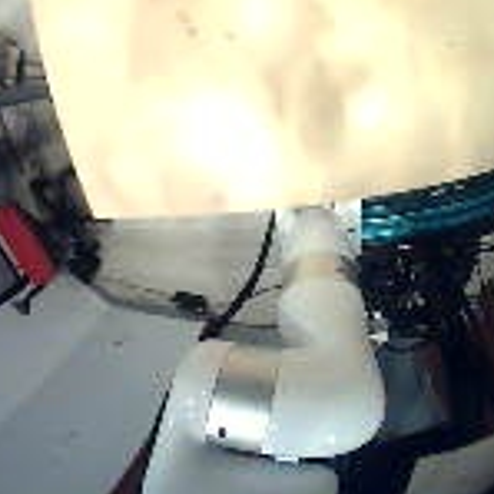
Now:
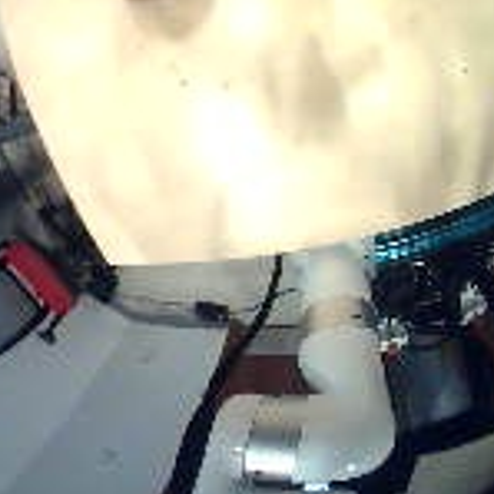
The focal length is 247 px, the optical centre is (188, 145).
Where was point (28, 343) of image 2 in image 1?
[3, 311]
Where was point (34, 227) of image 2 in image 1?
[25, 198]
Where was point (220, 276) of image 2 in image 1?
[201, 268]
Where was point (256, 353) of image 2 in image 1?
hidden
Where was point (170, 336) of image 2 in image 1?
[147, 323]
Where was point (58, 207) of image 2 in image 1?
[50, 180]
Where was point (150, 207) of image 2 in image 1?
[144, 155]
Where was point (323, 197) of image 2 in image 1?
[311, 153]
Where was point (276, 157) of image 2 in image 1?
[269, 108]
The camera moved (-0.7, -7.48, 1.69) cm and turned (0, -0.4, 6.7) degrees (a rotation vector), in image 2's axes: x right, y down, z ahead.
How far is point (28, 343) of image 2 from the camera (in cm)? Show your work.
In image 1: (3, 311)
Lens distortion: too large to triangulate
Depth by eye ~ 119.7 cm
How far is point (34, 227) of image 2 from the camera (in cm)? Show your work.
In image 1: (25, 198)
Lens distortion: too large to triangulate
Depth by eye ~ 181.5 cm
